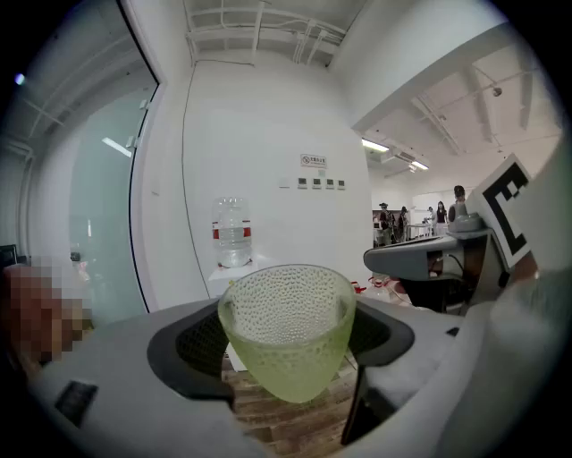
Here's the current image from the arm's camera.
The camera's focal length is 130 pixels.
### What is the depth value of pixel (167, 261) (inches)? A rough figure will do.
33 inches

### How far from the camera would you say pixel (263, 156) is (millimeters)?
1039 millimeters

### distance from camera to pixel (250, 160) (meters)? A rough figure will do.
1.01 meters

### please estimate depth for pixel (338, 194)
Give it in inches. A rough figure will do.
49 inches

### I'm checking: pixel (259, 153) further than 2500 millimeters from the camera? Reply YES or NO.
NO

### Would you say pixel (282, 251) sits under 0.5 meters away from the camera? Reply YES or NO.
NO

